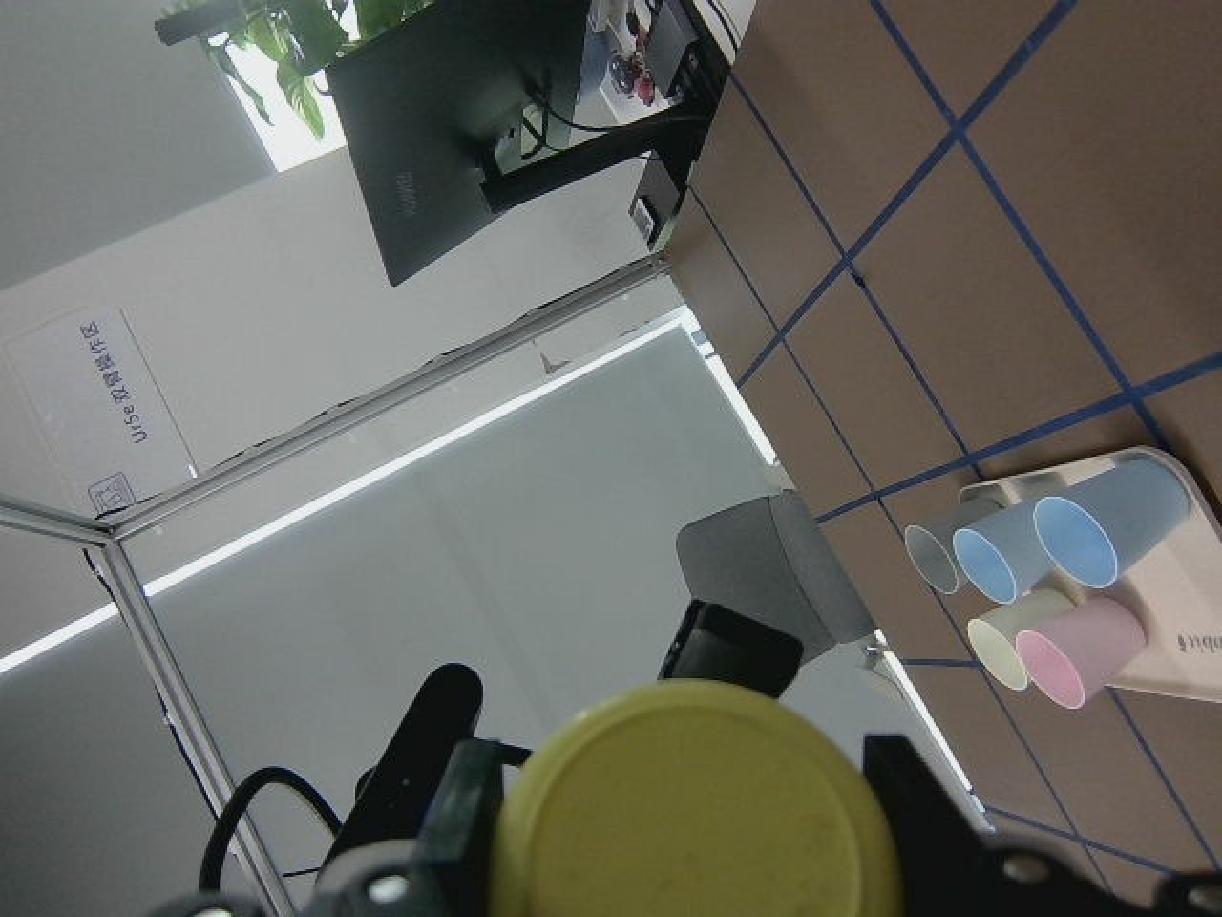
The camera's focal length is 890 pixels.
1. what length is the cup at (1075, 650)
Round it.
~4 inches
